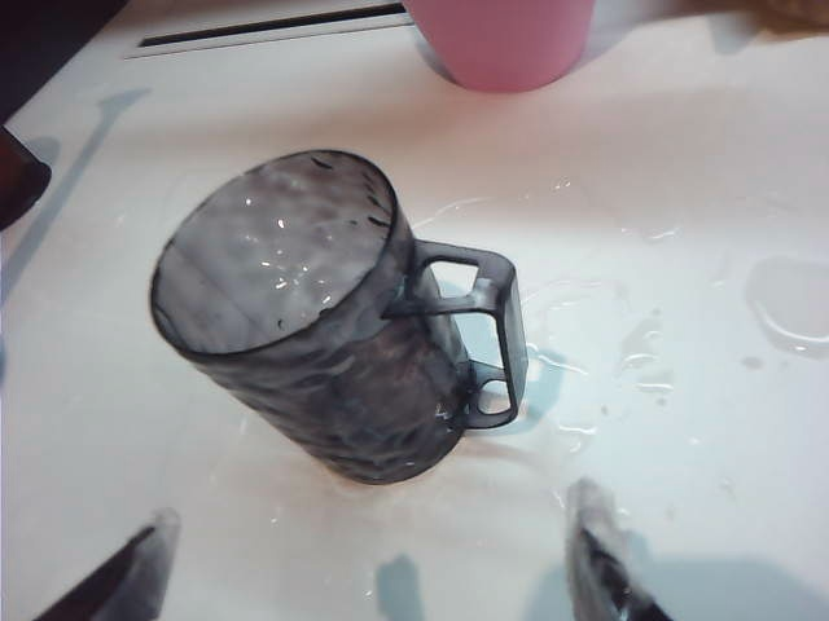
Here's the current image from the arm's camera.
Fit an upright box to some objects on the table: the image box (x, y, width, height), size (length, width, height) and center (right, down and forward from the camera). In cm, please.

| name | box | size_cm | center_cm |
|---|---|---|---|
| gray transparent plastic mug | [150, 150, 377, 334] | [9.3, 9.3, 9.6] | [-1.8, 0.5, 20.5] |

